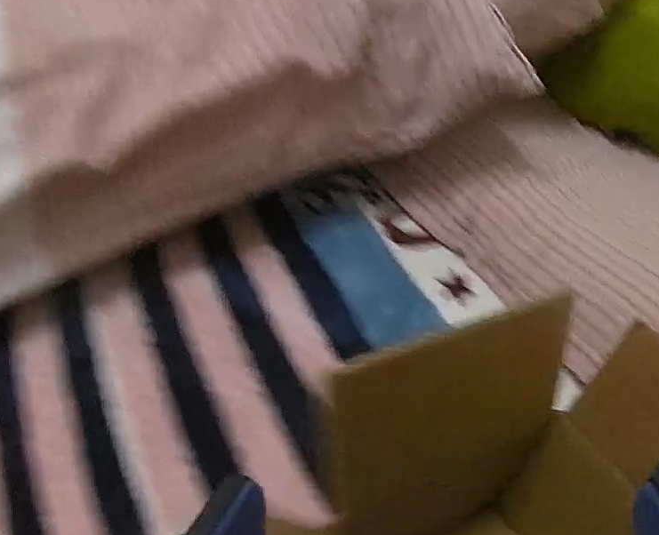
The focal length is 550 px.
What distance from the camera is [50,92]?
1.161 feet

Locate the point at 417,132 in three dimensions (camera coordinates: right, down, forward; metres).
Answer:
(0.074, -0.119, 0.466)

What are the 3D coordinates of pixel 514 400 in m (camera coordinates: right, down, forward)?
(0.083, 0.060, 0.231)

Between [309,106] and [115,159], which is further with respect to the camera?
[309,106]

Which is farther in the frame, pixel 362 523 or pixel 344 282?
pixel 344 282

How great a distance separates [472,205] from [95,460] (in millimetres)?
373

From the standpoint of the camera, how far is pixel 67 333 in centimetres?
39.0

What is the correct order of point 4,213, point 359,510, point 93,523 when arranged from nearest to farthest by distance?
point 359,510, point 93,523, point 4,213

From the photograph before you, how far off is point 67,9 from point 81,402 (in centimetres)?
30.6

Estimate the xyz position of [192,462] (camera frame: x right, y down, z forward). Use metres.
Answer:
(-0.091, 0.119, 0.324)

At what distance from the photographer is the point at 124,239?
40.6 cm

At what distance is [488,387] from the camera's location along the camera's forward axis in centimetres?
21.7

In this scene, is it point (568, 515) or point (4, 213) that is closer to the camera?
point (568, 515)

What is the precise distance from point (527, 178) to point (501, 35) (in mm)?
139

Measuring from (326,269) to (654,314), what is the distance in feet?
0.892

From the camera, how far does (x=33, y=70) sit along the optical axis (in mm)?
350

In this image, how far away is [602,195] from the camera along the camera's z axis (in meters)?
0.467

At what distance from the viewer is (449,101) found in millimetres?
437

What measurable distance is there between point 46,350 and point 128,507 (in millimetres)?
146

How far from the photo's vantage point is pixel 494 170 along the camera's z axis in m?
0.491

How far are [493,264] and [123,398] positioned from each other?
0.319 meters

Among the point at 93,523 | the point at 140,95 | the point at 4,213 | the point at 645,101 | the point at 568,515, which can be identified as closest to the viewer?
the point at 568,515

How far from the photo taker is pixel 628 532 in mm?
223
